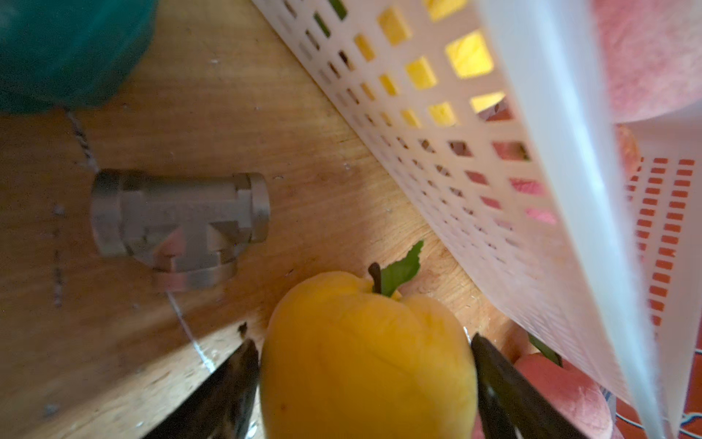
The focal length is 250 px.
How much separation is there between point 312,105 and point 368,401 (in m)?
0.113

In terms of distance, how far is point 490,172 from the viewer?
0.204 ft

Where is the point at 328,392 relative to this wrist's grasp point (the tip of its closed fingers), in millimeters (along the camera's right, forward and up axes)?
(-7, -28, 5)

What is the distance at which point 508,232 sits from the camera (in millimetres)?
80

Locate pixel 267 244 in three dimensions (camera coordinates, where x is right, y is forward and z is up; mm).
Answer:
(-40, 113, -14)

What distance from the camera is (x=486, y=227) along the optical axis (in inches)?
3.60

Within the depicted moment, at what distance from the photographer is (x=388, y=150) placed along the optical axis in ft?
0.352

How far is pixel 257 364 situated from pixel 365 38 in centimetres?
11.2

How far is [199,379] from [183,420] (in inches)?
1.91

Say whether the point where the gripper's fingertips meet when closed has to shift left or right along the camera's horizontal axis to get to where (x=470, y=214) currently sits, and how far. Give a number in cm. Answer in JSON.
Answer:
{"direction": "right", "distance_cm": 4.4}

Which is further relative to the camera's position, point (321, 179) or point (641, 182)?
point (641, 182)

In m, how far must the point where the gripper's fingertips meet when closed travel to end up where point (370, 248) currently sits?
0.059

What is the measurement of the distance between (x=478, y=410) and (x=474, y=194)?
0.067 meters

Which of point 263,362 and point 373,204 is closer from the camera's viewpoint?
point 263,362

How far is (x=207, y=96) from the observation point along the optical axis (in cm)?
9.6

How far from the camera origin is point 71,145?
0.078 m

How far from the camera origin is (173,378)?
97mm

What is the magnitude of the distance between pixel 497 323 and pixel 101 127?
0.956 ft

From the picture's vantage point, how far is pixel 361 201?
5.47 inches

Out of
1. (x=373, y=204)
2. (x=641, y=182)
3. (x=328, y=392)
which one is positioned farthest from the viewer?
(x=641, y=182)

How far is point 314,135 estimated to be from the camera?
12.1 centimetres

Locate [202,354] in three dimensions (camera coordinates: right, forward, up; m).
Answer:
(-0.064, 0.102, -0.055)

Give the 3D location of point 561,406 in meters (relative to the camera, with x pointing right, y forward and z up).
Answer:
(0.168, 0.200, -0.149)

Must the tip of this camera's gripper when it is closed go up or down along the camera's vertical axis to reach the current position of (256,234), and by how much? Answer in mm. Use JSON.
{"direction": "up", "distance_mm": 43}

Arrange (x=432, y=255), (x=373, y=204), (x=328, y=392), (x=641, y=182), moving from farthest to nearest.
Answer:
(x=641, y=182), (x=432, y=255), (x=373, y=204), (x=328, y=392)

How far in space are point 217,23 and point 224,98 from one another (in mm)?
26
